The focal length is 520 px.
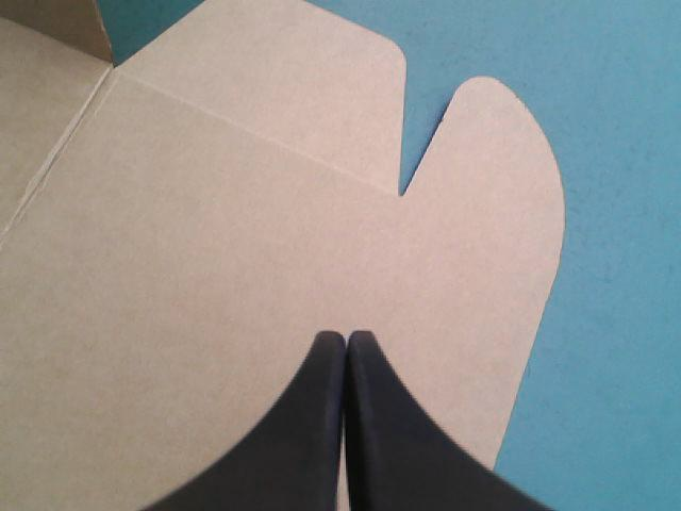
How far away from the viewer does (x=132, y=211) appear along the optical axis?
0.286 m

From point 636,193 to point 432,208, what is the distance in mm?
131

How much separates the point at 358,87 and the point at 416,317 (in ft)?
0.476

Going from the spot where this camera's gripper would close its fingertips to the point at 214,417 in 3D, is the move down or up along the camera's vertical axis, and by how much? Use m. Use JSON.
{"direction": "down", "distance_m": 0.061}

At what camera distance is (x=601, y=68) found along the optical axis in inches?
13.90

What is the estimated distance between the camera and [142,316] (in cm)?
27.2

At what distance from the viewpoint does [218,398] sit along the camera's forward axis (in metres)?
0.266

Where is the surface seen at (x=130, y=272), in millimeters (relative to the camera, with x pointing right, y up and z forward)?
(-110, -22, 278)

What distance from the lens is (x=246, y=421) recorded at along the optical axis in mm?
265

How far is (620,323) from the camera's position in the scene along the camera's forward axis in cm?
30.5

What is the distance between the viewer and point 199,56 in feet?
1.041

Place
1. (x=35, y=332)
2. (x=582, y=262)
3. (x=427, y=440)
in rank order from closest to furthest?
1. (x=427, y=440)
2. (x=35, y=332)
3. (x=582, y=262)

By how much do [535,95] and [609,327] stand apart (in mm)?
150

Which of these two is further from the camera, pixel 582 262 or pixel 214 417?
pixel 582 262

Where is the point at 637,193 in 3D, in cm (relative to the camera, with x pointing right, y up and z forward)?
(18.6, 2.3, 33.0)

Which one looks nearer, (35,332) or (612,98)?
(35,332)

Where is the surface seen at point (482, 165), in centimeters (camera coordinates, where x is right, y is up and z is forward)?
(8.8, 4.0, 32.3)

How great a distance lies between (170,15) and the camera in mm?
315

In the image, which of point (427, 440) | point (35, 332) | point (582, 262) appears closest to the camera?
point (427, 440)

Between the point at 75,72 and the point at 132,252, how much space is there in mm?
113

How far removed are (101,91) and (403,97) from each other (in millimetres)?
178

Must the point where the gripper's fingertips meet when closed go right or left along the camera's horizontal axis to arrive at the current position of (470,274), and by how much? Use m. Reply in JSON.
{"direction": "right", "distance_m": 0.074}

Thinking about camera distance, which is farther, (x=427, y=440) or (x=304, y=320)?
(x=304, y=320)

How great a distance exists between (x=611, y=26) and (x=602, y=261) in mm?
168

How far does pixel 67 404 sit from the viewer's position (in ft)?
0.842

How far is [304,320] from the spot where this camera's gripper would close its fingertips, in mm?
162

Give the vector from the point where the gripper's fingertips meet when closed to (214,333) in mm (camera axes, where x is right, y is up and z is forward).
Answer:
(-66, -22, 152)
